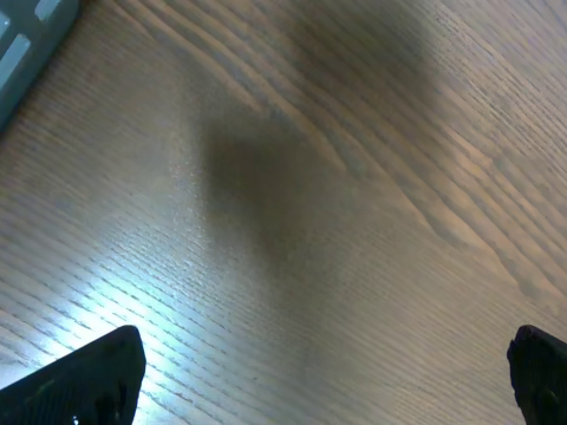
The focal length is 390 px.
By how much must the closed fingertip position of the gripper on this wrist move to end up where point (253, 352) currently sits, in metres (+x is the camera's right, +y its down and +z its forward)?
(-0.027, 0.051, 0.140)

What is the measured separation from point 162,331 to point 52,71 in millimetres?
152

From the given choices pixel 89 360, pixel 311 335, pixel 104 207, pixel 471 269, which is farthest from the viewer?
pixel 471 269

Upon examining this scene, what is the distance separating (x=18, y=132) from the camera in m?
0.213

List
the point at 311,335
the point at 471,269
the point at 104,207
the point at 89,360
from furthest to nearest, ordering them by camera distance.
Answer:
the point at 471,269 > the point at 311,335 > the point at 104,207 > the point at 89,360

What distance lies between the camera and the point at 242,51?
0.233 metres

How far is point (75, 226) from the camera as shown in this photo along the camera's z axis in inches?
8.57

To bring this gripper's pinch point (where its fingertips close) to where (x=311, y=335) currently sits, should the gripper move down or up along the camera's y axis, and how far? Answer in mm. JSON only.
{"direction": "down", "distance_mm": 44}

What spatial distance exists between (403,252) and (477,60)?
14.8 cm

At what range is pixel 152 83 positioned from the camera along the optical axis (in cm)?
22.4

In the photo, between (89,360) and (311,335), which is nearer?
(89,360)

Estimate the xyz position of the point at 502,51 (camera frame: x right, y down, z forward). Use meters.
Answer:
(0.161, -0.119, 0.265)

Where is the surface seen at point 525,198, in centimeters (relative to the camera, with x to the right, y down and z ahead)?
(18.1, -1.0, 27.0)

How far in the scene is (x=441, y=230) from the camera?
0.257 meters

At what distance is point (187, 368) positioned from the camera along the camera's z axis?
0.747ft

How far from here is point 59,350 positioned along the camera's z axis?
0.217 m

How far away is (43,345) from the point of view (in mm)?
215

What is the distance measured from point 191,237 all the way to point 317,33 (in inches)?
5.82

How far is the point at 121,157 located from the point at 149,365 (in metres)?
0.118

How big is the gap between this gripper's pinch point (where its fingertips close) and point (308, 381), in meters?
0.163

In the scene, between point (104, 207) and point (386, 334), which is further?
point (386, 334)

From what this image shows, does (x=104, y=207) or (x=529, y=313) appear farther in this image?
(x=529, y=313)

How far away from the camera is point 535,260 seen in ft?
0.890

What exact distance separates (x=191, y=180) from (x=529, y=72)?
0.256 metres

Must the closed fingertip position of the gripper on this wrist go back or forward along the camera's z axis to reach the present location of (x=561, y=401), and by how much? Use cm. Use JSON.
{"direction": "back", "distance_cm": 2.7}

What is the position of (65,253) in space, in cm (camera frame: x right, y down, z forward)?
(-11.5, 2.2, 21.7)

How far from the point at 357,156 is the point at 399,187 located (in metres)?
0.036
